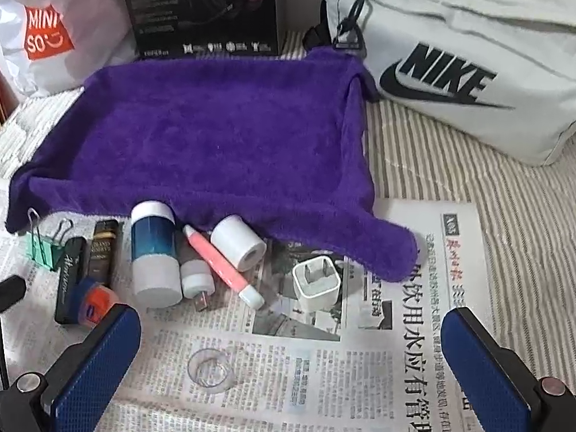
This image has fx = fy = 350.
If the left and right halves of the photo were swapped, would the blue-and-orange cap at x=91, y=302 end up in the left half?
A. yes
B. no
B
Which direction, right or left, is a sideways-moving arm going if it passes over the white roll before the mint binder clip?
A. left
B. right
A
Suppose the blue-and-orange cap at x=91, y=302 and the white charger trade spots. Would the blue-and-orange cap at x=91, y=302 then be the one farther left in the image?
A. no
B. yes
A
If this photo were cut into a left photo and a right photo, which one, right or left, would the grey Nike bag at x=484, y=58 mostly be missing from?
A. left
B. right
A
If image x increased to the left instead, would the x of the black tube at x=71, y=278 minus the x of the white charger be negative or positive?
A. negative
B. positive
B
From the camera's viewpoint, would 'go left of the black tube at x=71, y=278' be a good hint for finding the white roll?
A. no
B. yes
A
